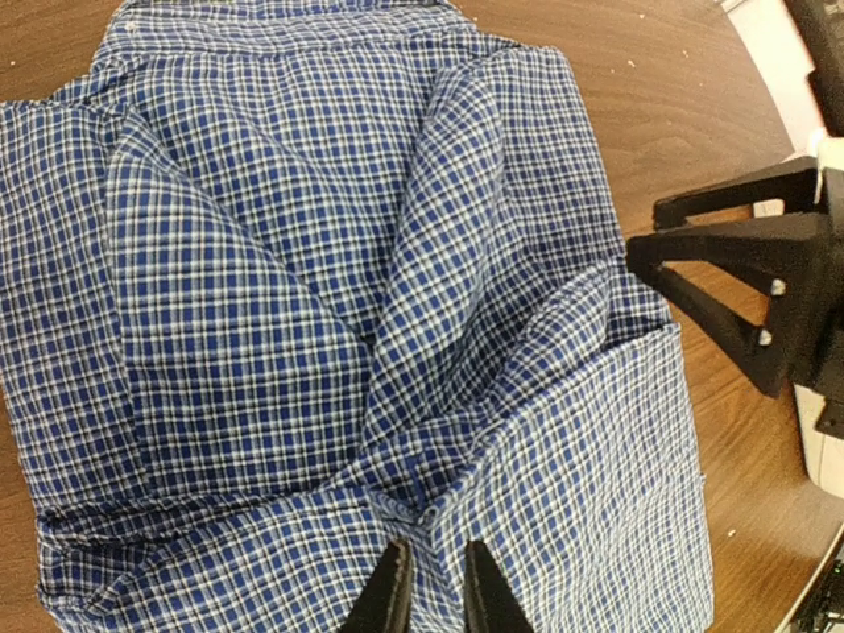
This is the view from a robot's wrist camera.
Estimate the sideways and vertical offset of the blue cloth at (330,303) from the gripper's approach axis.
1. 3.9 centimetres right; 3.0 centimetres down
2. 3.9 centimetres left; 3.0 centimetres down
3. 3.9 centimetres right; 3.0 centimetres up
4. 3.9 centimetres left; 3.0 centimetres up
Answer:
4
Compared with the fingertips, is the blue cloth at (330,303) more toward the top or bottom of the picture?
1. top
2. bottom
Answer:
1
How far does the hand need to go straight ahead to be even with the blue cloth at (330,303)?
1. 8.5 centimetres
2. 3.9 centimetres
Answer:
1
